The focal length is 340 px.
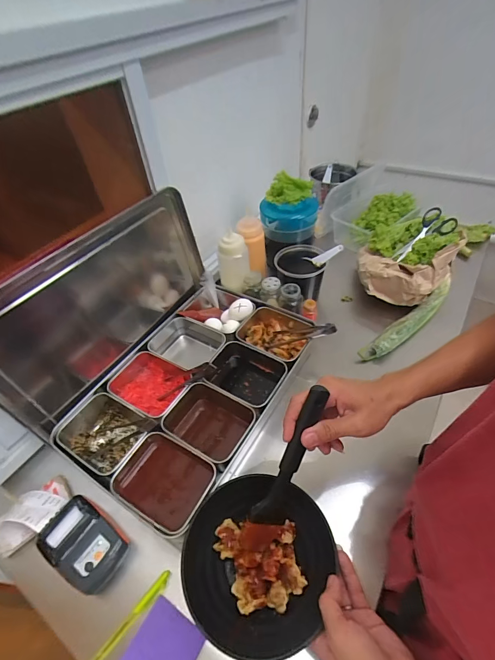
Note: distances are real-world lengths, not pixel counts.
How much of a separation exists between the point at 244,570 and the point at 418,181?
1.711 metres

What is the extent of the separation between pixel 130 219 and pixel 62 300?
43.7 centimetres

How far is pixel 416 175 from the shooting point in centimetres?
153.9

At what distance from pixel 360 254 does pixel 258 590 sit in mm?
691

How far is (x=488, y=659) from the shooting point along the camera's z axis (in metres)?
0.222

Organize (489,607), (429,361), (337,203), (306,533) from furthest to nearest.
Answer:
(337,203) > (306,533) > (429,361) > (489,607)

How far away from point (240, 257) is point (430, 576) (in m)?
0.571

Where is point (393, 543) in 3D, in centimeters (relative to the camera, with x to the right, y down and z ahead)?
(19.0, 27.9, 43.8)

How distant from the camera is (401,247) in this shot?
75.6cm

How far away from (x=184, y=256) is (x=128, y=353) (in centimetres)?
24.5

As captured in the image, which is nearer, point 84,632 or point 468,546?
point 468,546

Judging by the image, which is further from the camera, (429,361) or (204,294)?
(204,294)

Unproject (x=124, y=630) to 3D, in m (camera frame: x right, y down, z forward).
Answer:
(-0.153, 0.372, 0.416)

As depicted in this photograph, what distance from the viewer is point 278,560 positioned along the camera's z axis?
419 mm

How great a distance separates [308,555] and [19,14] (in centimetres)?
107.6

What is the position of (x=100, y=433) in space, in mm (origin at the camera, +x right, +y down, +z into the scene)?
(-263, 184, 601)

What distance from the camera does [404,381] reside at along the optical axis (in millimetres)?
394

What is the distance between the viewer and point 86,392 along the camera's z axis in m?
0.602

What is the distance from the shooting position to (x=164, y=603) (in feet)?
1.419

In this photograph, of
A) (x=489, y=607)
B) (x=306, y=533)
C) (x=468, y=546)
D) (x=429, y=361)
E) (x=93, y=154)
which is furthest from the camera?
(x=93, y=154)

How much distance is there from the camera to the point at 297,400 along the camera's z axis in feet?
1.217

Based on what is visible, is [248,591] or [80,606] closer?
[248,591]

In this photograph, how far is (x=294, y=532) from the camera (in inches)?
17.58
